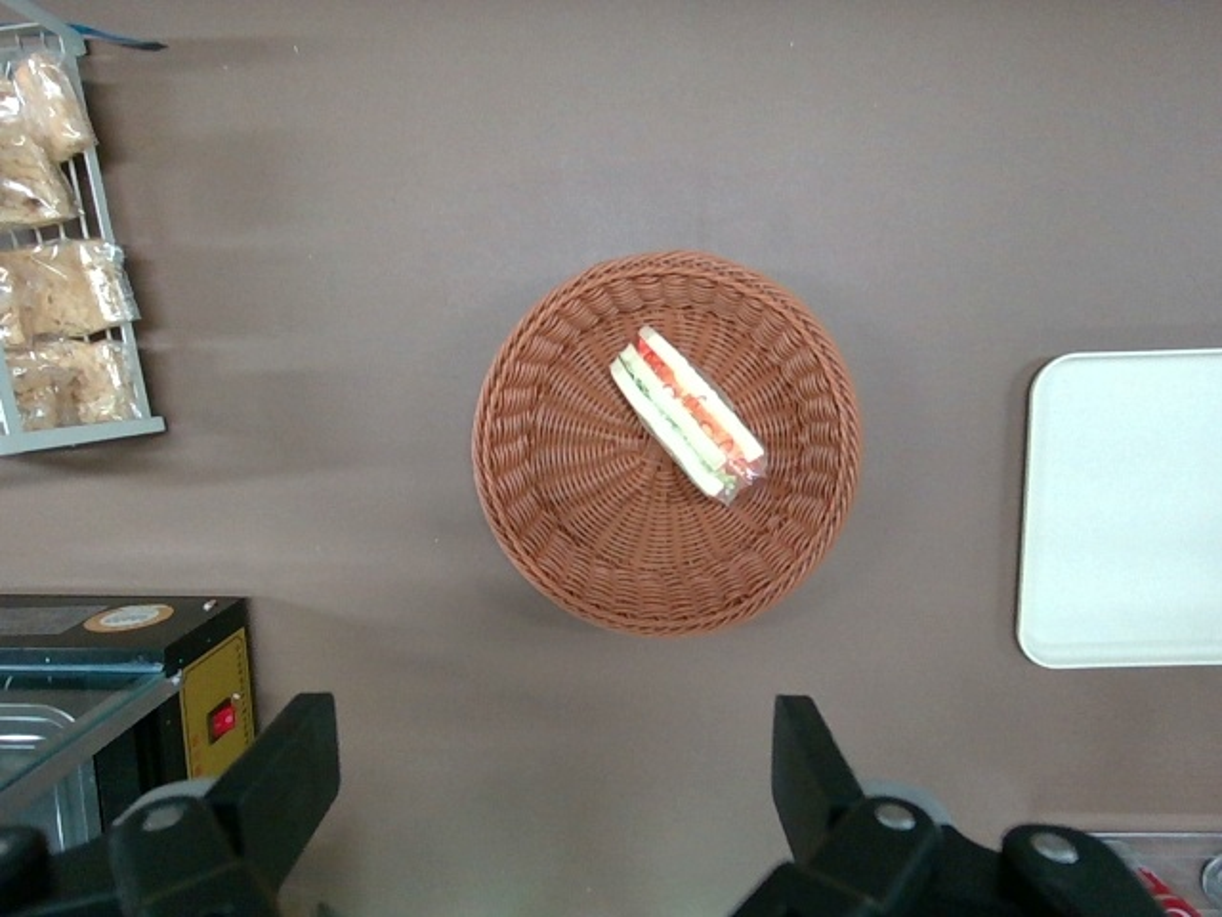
Comparing the sandwich with the round brown basket seen at x=556, y=554, which is smaller in real life? -> the sandwich
In the picture, would the round brown basket seen at x=556, y=554 be moved right or left to get to the cream tray seen at x=1127, y=505? -> right
From the round brown basket seen at x=556, y=554, which vertical direction in the image leads to the sandwich? Say up or down. -> up
In this photo, with respect to the sandwich, does the cream tray seen at x=1127, y=505 appear left or right? -> right
